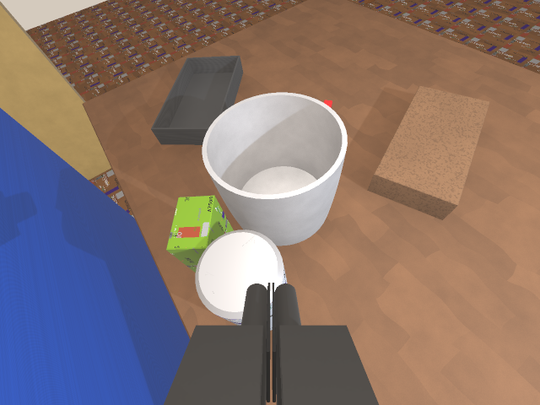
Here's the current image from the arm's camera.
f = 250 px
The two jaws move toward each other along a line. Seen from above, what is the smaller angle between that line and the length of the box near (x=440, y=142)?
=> approximately 58 deg
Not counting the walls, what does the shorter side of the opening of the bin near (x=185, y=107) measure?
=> approximately 4.2 inches
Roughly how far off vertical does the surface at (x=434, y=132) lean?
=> approximately 90 deg
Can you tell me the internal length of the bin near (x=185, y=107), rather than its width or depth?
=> approximately 7.9 inches
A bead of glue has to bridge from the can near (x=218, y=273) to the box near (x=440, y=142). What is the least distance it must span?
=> approximately 6.6 inches
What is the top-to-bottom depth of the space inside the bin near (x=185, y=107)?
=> approximately 1.3 inches
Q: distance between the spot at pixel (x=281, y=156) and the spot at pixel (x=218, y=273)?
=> approximately 8.8 inches
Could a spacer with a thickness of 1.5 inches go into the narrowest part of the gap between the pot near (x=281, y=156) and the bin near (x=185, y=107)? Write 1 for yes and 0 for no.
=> 1
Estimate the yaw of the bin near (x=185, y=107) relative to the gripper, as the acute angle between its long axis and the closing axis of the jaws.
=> approximately 83 deg
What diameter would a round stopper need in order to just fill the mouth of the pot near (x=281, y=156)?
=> approximately 5.3 inches
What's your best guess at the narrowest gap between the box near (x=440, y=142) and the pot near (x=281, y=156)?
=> approximately 2.0 inches
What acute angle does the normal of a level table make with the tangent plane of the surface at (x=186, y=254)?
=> approximately 0 deg
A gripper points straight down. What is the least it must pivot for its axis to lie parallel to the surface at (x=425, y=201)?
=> approximately 0 deg
